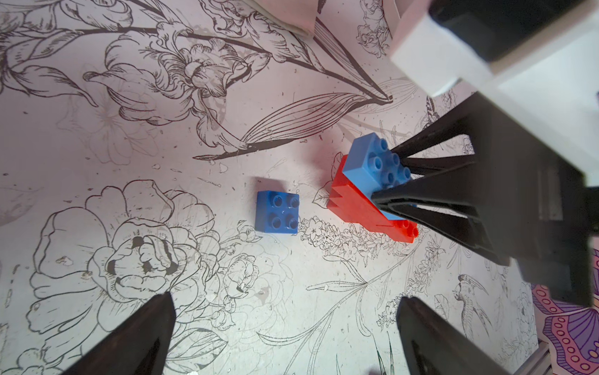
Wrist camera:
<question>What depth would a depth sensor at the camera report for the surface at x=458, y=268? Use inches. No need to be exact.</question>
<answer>16</answer>
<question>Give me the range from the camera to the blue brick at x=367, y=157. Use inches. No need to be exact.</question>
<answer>7</answer>
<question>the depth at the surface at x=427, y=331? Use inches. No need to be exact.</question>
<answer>3</answer>
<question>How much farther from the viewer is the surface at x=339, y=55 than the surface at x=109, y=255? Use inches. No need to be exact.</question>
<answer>5</answer>
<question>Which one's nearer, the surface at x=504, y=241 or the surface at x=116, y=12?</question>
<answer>surface at x=504, y=241</answer>
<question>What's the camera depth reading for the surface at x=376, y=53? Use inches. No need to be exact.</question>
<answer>13</answer>
